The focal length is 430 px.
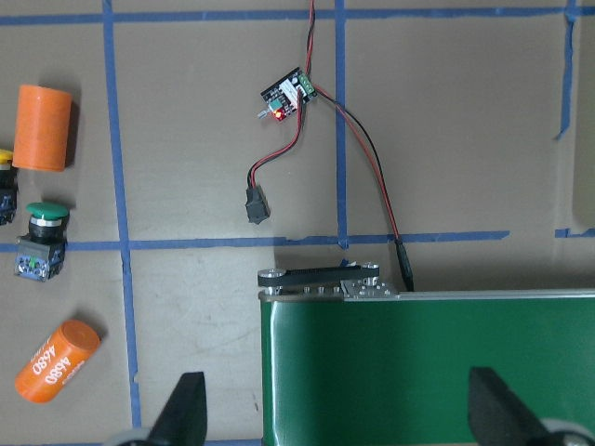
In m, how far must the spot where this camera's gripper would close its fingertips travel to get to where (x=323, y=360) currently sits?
0.27

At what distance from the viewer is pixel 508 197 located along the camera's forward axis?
484 mm

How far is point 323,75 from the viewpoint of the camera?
45.9 centimetres

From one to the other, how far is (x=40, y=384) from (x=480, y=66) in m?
0.57

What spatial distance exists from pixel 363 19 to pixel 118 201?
1.067ft

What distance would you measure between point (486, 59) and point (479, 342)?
29.7 cm

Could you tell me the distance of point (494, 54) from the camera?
0.46 meters

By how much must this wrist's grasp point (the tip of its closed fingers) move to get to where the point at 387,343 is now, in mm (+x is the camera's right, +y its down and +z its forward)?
(72, 58, 260)

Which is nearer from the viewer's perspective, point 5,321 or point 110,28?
point 110,28

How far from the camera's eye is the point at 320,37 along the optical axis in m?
0.45

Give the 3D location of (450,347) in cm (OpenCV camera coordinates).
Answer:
(14.8, 12.0, 42.4)

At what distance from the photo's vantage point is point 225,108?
459mm

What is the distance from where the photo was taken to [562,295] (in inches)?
16.79

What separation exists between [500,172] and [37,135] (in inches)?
19.05

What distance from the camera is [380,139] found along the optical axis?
470 mm

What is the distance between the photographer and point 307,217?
18.78 inches

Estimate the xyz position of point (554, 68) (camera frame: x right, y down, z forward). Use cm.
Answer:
(27.7, -17.1, 46.8)

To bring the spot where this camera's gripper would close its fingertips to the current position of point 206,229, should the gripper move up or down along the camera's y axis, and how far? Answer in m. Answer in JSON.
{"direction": "up", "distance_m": 0.053}

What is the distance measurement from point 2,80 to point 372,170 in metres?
0.40

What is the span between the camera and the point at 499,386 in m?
0.13

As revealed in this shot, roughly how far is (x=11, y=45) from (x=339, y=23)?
34.2cm

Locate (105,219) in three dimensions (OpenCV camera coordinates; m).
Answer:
(-0.212, -0.005, 0.470)

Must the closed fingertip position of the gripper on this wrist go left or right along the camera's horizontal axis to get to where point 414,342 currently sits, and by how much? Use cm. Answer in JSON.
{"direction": "right", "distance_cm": 9.9}

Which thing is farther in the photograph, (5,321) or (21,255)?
(5,321)
